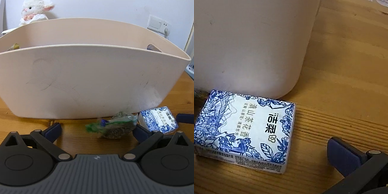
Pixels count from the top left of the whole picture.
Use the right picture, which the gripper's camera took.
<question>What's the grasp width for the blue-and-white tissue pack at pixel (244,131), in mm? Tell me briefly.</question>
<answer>Width-wise, the blue-and-white tissue pack at pixel (244,131) comes in at 60 millimetres.</answer>
